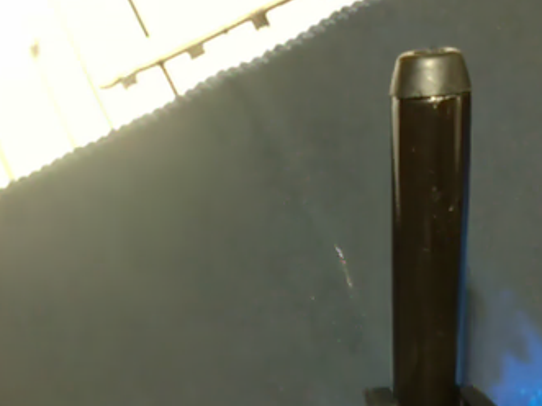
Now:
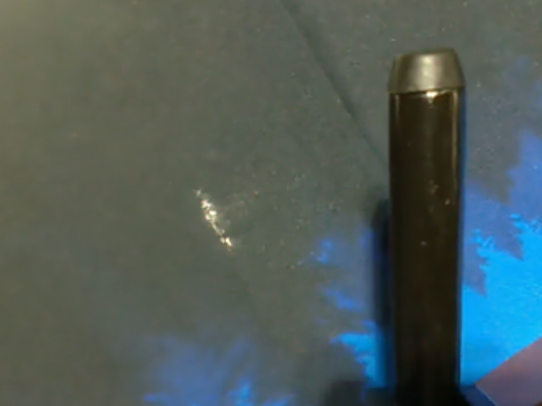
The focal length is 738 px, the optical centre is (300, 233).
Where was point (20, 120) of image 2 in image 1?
[104, 320]
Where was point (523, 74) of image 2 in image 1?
[507, 305]
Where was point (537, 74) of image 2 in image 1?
[520, 306]
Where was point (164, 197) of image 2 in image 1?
[207, 389]
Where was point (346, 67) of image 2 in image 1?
[359, 291]
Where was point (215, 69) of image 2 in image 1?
[254, 287]
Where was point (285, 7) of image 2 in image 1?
[313, 240]
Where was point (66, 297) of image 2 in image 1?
out of view
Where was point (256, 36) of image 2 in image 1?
[288, 263]
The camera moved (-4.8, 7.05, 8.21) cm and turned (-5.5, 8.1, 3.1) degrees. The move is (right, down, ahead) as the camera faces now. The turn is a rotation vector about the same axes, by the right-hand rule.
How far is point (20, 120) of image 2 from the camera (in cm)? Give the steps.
Match in image 1: (104, 320)
Lens distortion: small
Corrected for the turn = (104, 320) rotated by (5.5, -8.1, -3.1) degrees = (-8, 265)
Parallax in y = 265 - 120 = 145 px
Pixels from centre = 265 - 233 = 32 px
Depth = (focal length * move down - pixels from centre * move ahead) / parallax = (738 * 7.05 - 32 * 8.21) / 145 = (5202.9 - 262.72) / 145 = 4940.18 / 145 = 34.1 cm
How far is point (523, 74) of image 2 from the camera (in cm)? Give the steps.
Match in image 1: (507, 305)
Lens distortion: small
Corrected for the turn = (507, 305) rotated by (5.5, -8.1, -3.1) degrees = (399, 225)
Parallax in y = 225 - 74 = 151 px
Pixels from centre = 225 - 233 = -8 px
Depth = (focal length * move down - pixels from centre * move ahead) / parallax = (738 * 7.05 - (-8) * 8.21) / 151 = (5202.9 - (-65.68)) / 151 = 5268.58 / 151 = 34.9 cm
